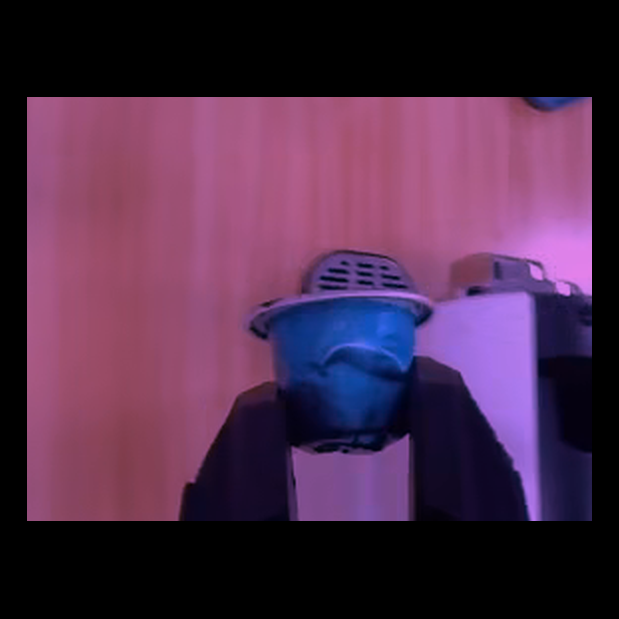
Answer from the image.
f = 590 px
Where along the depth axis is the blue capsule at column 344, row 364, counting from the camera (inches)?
about 4.2 inches
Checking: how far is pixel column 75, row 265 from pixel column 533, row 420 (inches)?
about 10.9 inches
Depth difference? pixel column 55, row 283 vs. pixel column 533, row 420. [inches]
about 6.1 inches
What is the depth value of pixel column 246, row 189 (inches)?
about 16.3 inches
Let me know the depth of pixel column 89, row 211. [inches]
about 14.7 inches
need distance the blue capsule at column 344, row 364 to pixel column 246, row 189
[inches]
about 12.7 inches
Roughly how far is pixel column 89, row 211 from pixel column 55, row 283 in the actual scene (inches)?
about 1.9 inches
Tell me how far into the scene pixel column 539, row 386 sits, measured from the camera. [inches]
about 8.3 inches
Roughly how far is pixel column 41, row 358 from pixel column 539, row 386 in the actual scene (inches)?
about 10.8 inches
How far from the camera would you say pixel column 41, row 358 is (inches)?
about 13.7 inches
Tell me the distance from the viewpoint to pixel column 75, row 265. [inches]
about 14.4 inches
